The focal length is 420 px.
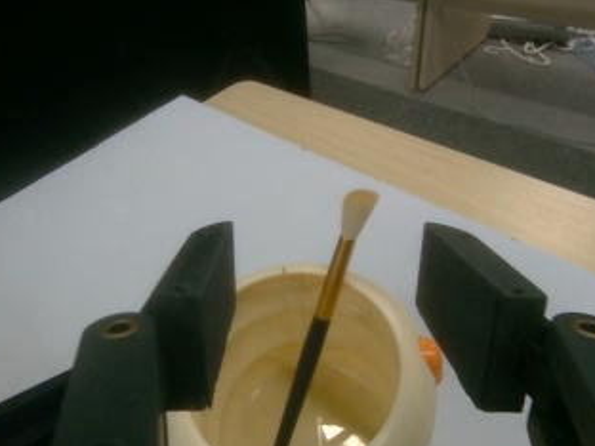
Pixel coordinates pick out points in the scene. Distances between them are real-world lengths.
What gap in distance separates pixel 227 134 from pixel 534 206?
11.68 inches

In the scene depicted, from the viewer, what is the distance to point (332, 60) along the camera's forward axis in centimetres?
212.4

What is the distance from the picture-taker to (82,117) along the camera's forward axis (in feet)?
3.163

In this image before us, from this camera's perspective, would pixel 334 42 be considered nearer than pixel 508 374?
No

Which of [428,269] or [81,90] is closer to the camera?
[428,269]

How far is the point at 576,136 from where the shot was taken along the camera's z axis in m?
1.527

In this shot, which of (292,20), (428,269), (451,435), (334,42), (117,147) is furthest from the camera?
(334,42)

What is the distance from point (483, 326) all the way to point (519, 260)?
9.78 inches

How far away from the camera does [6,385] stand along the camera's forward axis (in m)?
0.259

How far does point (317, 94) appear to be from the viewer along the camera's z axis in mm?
1912

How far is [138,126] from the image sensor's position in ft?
1.522

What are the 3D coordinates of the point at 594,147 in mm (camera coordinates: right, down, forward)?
(1048, -266, 1476)

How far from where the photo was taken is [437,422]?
0.223 m

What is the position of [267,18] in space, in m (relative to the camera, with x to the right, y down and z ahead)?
(-0.088, -0.613, 1.236)

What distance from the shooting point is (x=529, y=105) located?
1685 mm

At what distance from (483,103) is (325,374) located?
1761mm

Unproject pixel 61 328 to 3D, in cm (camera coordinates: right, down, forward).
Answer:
(-16.5, 7.4, 28.6)

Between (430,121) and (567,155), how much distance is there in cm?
49.8

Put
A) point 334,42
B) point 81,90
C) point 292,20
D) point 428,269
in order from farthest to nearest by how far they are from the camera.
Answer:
1. point 334,42
2. point 292,20
3. point 81,90
4. point 428,269

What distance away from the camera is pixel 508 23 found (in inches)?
83.04

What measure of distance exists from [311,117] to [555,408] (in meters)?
0.444

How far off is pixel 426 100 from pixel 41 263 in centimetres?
174.0

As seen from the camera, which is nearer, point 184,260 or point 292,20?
point 184,260
